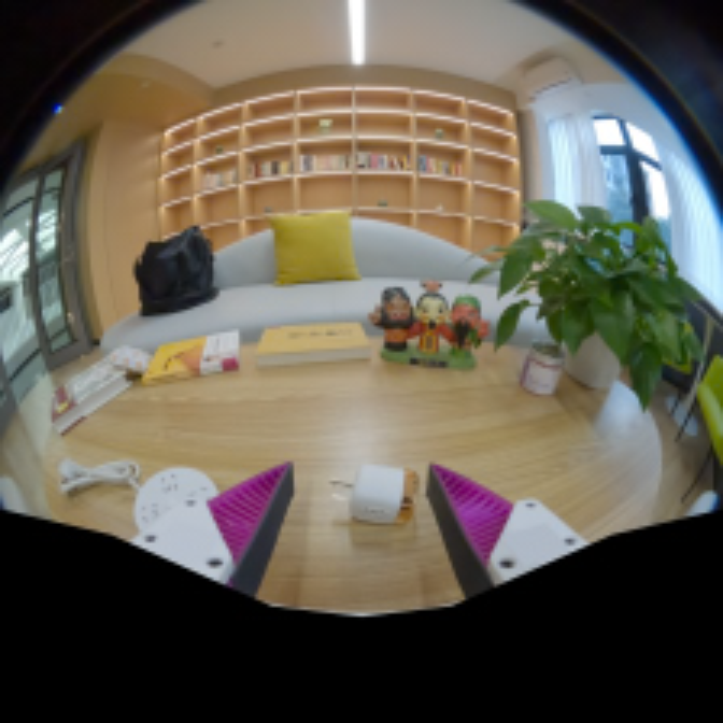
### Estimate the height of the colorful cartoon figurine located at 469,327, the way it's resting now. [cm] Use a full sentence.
As it sits, the colorful cartoon figurine located at 469,327 is 11.1cm tall.

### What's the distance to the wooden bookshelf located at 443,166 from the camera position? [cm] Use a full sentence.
The depth of the wooden bookshelf located at 443,166 is 228.3cm.

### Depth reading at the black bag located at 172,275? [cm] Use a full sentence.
The black bag located at 172,275 has a depth from the camera of 88.4cm.

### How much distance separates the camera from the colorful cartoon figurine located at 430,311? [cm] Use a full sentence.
The colorful cartoon figurine located at 430,311 sits 46.0cm from the camera.

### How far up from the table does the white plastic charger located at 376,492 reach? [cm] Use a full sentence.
As it sits, the white plastic charger located at 376,492 is 5.4cm tall.

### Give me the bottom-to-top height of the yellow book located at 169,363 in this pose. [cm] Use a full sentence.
As it sits, the yellow book located at 169,363 is 2.2cm tall.

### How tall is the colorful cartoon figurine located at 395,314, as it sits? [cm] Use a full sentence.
The colorful cartoon figurine located at 395,314 rises 11.5cm from the table.

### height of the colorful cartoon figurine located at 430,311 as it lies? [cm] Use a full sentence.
As it sits, the colorful cartoon figurine located at 430,311 is 13.2cm tall.

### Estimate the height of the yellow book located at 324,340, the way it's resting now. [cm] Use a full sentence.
As it sits, the yellow book located at 324,340 is 2.8cm tall.

